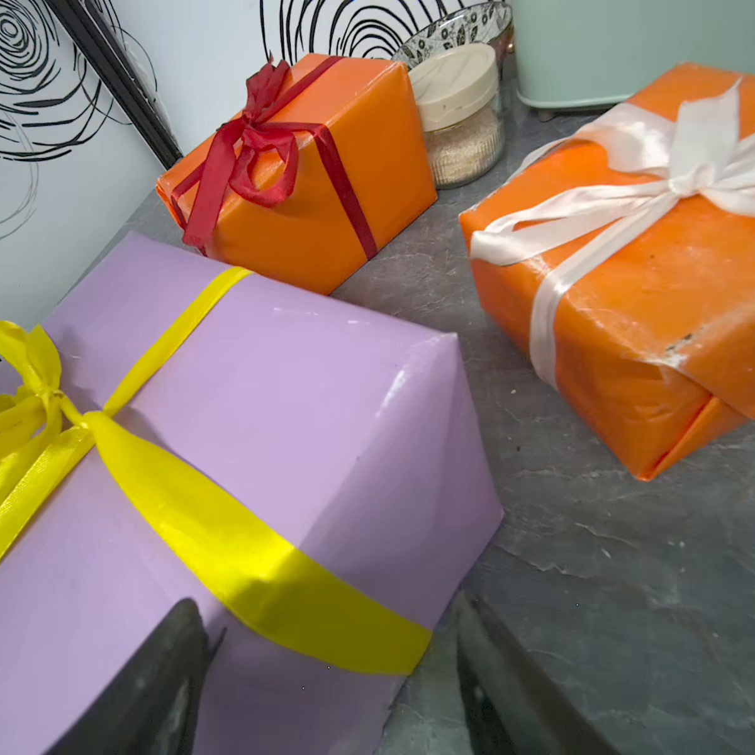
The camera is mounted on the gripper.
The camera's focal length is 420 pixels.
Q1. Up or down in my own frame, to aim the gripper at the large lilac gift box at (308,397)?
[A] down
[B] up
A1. [B]

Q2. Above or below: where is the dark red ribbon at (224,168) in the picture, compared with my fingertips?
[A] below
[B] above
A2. [B]

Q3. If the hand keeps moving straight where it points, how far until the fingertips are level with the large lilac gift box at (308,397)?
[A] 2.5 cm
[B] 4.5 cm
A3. [B]

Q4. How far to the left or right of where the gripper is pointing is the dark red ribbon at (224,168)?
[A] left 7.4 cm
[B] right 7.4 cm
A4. [A]

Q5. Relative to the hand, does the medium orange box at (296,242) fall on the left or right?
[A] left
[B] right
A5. [A]

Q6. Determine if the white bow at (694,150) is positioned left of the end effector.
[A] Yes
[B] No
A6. [B]

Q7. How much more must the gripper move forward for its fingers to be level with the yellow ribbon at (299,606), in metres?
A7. 0.006 m

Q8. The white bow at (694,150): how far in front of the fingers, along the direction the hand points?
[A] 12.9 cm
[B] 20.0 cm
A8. [A]

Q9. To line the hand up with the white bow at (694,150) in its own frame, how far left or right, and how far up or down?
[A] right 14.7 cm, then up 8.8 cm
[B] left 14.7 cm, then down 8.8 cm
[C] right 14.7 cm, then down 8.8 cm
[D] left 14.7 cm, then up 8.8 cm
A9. [A]

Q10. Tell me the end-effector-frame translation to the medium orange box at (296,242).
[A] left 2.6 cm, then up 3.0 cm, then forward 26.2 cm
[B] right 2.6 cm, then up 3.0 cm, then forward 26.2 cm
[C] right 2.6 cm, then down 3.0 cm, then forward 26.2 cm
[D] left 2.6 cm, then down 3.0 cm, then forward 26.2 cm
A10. [A]

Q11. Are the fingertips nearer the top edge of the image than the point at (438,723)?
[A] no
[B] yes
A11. [B]

